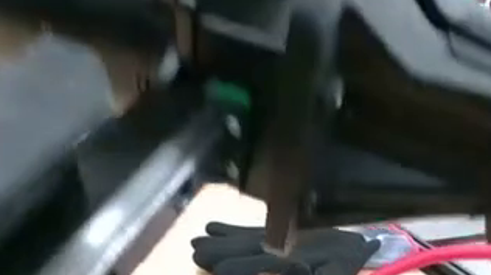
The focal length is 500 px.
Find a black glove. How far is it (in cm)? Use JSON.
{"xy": [230, 255], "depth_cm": 41.8}
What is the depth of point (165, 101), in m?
0.087
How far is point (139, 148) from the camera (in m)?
0.079
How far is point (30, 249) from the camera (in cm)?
5.9
